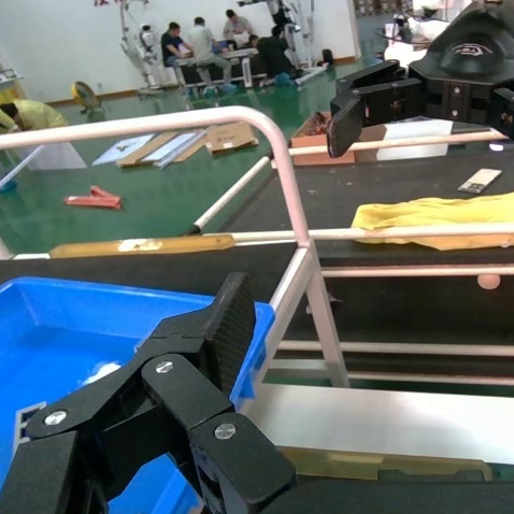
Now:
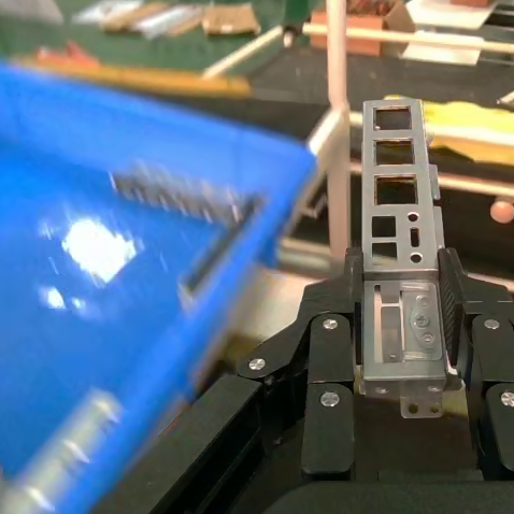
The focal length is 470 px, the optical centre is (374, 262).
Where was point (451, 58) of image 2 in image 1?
[419, 153]
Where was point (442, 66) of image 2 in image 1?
[412, 161]
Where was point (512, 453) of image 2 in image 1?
on the gripper
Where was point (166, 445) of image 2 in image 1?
on the gripper
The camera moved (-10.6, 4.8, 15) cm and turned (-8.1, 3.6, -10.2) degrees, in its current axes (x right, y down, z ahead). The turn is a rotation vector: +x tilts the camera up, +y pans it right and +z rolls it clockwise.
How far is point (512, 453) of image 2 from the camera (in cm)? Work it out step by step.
Match in image 1: it moves with the camera, so can't triangulate
Depth by eye ~ 8.5 cm
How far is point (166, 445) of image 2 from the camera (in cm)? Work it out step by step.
Match in image 1: it moves with the camera, so can't triangulate
Depth by eye ~ 8.6 cm
